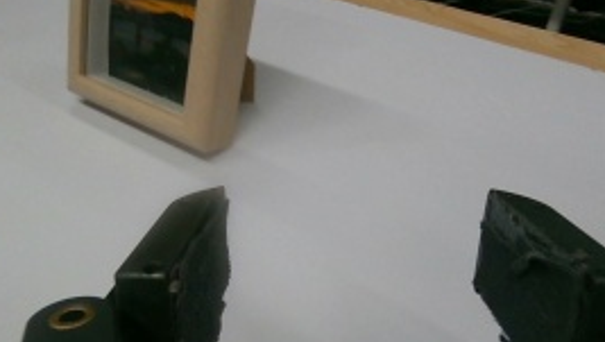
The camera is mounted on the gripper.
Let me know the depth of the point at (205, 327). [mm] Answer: Maybe 81 mm.
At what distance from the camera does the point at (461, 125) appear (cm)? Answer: About 31.5 cm.
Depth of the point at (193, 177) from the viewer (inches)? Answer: Depth: 10.8 in.
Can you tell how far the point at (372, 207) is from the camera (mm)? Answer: It's about 256 mm away.
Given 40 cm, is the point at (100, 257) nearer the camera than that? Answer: yes
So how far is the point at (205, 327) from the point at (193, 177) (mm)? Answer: Best guess: 200 mm.
